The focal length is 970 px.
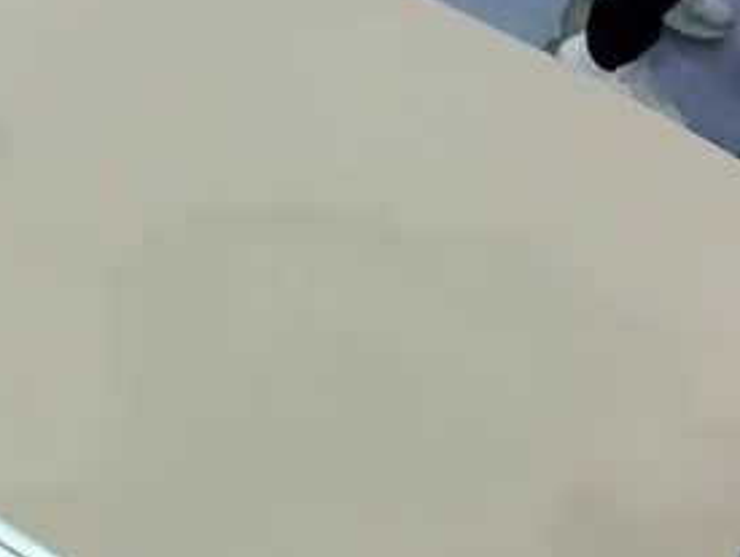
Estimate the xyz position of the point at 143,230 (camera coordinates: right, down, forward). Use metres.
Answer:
(-0.184, -0.041, 0.782)

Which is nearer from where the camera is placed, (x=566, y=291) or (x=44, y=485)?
(x=44, y=485)

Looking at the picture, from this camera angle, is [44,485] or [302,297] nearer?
[44,485]

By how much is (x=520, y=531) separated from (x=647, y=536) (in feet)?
0.34

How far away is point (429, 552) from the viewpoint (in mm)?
710

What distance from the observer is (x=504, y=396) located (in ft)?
2.50

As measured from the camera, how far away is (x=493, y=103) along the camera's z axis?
33.99 inches

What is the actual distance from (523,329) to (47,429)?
15.21 inches

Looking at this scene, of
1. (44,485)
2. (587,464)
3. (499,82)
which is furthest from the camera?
(499,82)

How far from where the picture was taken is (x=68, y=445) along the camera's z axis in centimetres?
71.0

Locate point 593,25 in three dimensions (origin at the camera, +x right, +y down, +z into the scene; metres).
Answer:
(0.440, -0.495, 1.832)

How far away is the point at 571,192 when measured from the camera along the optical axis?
33.01 inches

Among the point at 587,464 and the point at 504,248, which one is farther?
the point at 504,248

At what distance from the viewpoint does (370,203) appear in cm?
81.2

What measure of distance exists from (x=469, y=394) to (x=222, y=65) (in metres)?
0.36

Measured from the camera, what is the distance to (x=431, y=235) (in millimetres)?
807

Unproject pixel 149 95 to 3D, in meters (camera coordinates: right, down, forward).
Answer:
(-0.191, -0.163, 0.830)

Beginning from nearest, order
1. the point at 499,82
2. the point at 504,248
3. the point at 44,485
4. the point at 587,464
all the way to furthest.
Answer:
the point at 44,485 → the point at 587,464 → the point at 504,248 → the point at 499,82

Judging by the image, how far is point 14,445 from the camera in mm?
705

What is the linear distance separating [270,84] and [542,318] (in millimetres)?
310

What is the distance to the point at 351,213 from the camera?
2.649ft

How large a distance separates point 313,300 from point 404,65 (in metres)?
0.24

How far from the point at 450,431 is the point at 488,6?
147.4 centimetres
